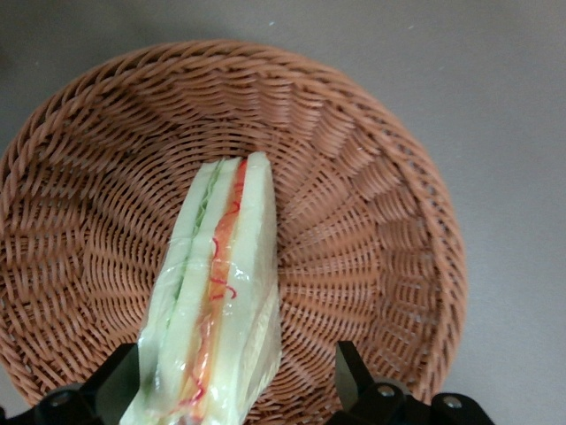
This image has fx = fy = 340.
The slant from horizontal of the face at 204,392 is 32°.
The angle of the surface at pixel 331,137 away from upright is 30°.
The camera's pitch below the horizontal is 81°.
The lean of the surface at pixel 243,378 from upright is 14°.
